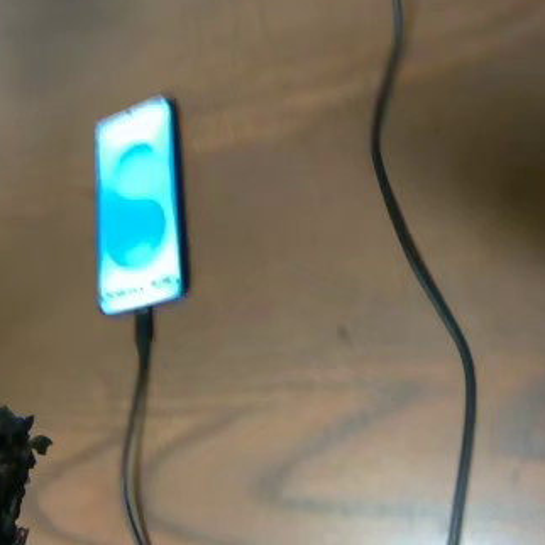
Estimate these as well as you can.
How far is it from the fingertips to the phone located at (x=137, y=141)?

0.360m

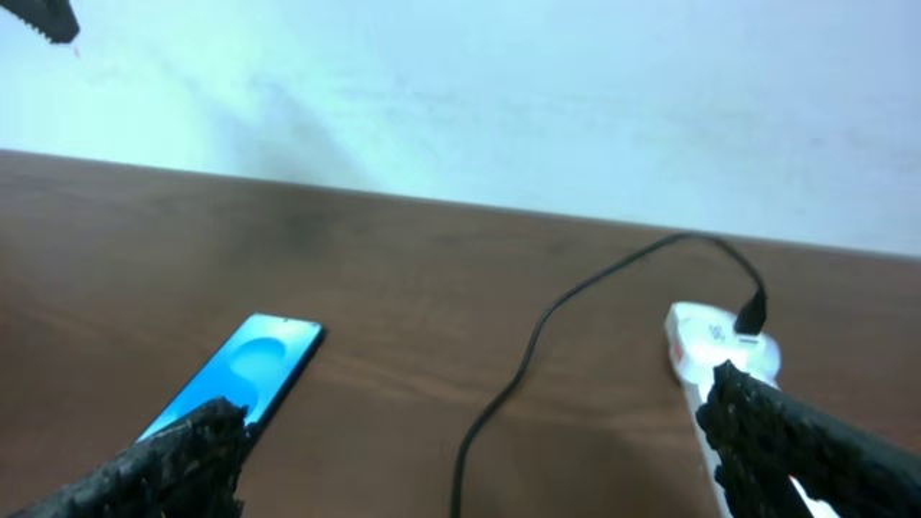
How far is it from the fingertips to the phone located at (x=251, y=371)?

0.320m

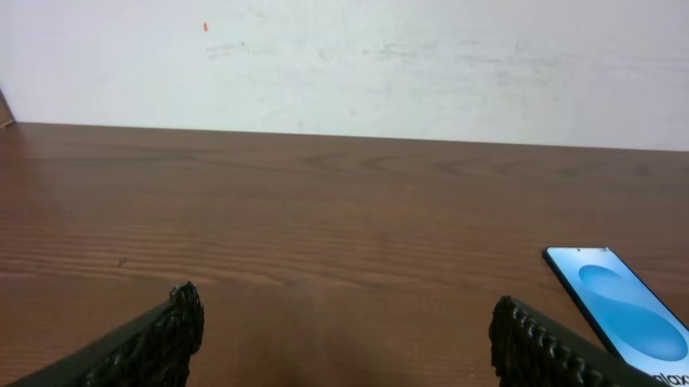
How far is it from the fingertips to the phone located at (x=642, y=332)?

0.317m

